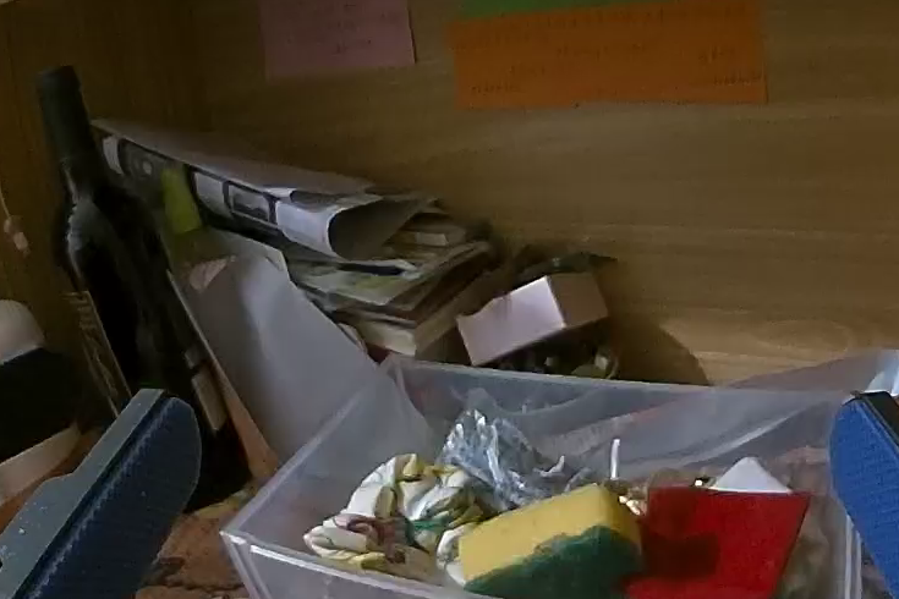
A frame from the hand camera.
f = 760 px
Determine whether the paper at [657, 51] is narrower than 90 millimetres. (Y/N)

Y

